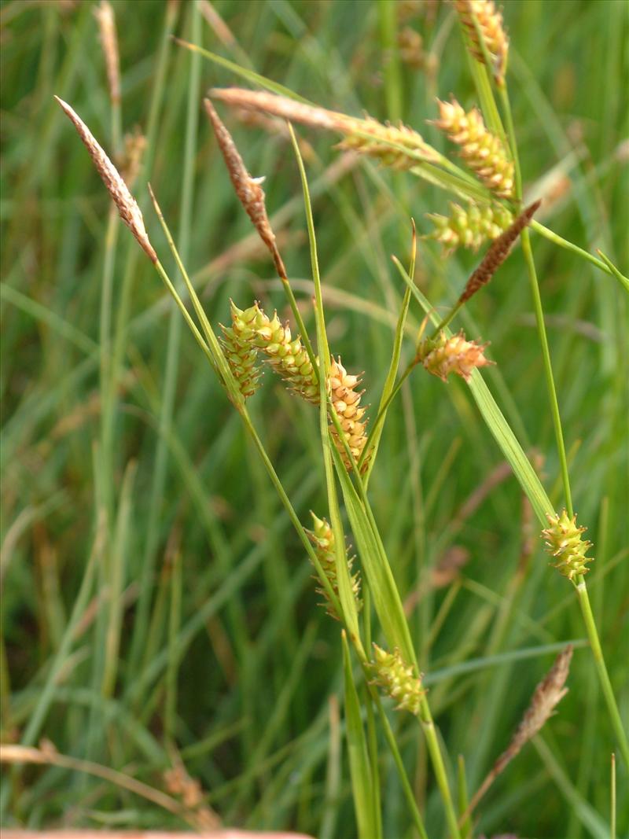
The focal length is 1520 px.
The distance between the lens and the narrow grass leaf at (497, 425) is 0.189 m.
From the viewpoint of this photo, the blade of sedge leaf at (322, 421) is 0.172 m away.
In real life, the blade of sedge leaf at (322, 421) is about 0.063 m long.
